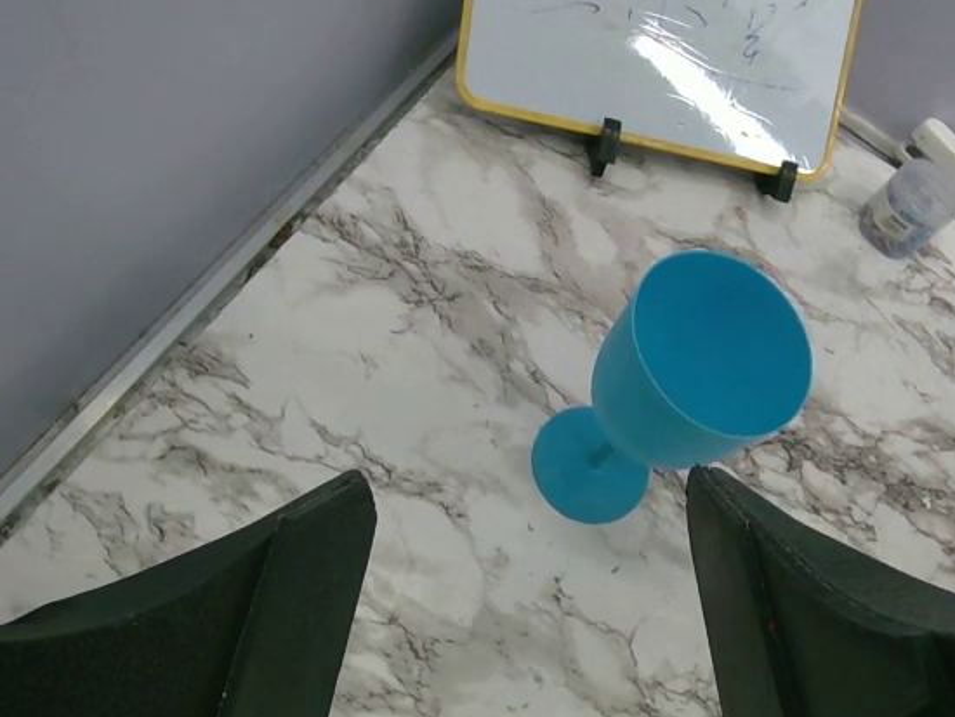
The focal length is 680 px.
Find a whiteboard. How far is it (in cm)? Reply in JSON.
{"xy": [716, 66], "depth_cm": 50.1}
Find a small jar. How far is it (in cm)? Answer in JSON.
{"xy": [921, 198], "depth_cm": 52.3}
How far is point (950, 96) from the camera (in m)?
0.588
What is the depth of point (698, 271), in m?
0.293
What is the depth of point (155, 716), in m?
0.068
